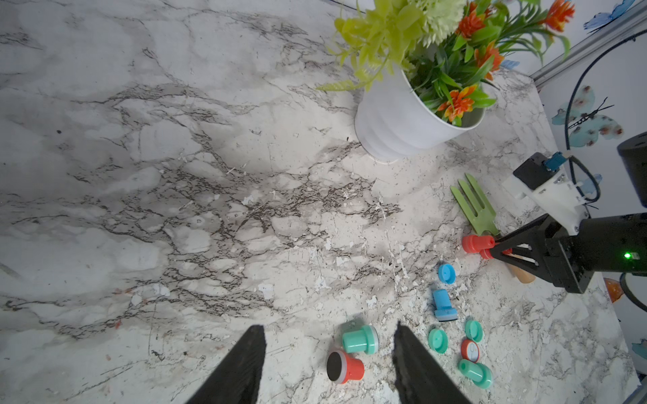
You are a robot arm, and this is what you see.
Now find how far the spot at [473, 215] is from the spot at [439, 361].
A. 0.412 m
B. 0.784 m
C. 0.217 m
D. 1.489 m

C

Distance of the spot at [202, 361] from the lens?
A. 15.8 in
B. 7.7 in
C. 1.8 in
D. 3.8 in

B

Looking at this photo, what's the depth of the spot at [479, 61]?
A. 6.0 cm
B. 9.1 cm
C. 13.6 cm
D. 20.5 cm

D

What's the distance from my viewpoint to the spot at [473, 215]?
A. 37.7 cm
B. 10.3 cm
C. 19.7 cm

A

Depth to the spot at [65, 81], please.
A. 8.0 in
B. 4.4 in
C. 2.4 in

A

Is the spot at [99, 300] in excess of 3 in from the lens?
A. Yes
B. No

A

